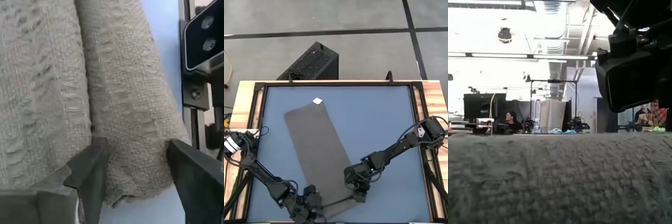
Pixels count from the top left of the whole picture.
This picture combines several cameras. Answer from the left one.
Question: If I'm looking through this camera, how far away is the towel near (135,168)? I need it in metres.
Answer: 0.103 metres

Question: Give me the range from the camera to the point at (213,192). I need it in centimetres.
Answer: 6.3 centimetres

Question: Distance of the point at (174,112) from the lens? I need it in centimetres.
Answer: 11.1 centimetres

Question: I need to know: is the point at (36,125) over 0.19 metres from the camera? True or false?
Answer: false

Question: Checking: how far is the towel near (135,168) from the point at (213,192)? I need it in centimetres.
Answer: 4.5 centimetres

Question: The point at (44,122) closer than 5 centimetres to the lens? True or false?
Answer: false

